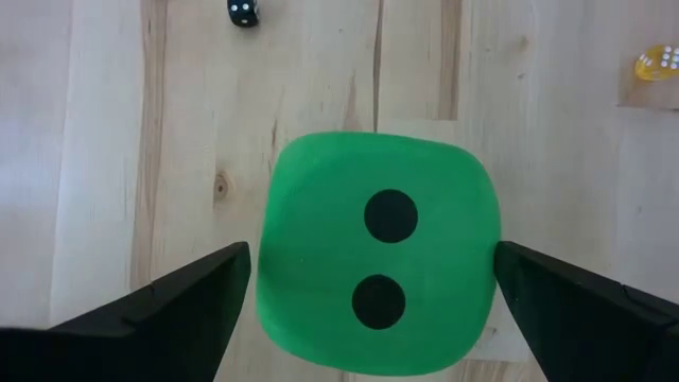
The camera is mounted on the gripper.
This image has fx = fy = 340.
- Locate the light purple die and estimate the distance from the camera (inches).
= Not in this picture
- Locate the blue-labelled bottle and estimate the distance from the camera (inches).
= Not in frame
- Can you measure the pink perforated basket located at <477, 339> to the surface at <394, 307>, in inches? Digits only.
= Not in view
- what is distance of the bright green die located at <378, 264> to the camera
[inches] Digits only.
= 4.2
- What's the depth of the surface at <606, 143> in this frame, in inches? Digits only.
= 7.3
